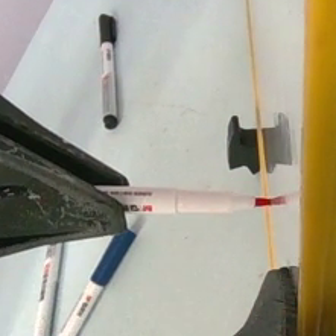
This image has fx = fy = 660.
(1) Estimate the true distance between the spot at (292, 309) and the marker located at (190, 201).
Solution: about 14.0 cm
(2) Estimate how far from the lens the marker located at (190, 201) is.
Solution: about 24.9 cm
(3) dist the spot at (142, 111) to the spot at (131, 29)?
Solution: about 10.9 cm
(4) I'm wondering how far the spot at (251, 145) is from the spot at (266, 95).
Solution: about 4.5 cm
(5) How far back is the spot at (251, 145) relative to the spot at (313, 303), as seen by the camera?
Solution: about 27.2 cm
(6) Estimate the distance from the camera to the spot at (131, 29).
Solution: about 59.2 cm
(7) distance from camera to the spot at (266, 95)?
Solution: about 39.5 cm
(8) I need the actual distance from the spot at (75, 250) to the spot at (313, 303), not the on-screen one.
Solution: about 42.5 cm
